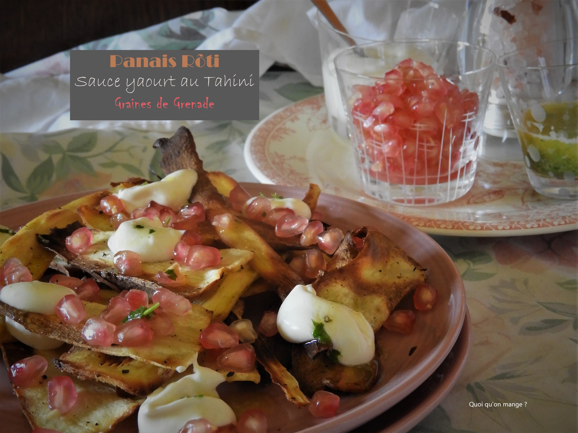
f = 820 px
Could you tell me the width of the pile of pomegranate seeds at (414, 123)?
Roughly 6 cm.
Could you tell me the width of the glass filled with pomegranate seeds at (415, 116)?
Roughly 8 cm.
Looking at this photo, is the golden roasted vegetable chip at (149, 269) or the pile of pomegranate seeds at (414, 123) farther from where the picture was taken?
The more distant is the pile of pomegranate seeds.
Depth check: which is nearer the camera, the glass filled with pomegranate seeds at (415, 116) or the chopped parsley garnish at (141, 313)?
The chopped parsley garnish is closest.
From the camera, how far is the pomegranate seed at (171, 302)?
It's roughly 27 cm from the lens.
